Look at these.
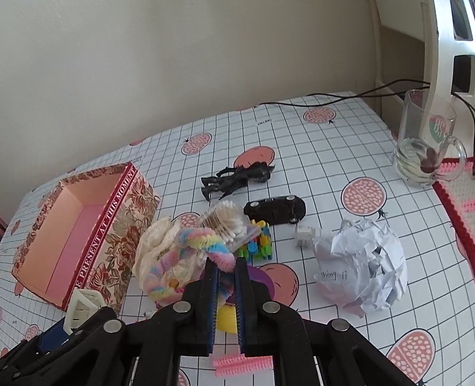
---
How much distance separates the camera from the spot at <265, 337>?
6.6 cm

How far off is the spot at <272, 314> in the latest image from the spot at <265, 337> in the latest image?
0.9 cm

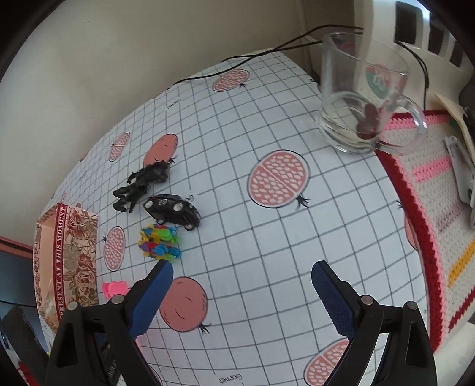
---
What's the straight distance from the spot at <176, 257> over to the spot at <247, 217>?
11.5 cm

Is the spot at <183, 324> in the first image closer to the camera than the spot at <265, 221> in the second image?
yes

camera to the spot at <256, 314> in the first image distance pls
7.4 cm

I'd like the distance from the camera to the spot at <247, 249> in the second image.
22.5 cm

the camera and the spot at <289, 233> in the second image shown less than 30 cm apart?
yes

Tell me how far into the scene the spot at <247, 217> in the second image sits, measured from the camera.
23.9 cm

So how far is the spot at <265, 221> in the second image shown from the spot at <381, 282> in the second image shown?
17.5 cm

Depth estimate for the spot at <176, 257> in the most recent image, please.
24.0 cm

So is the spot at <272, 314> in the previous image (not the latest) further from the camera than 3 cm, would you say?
yes

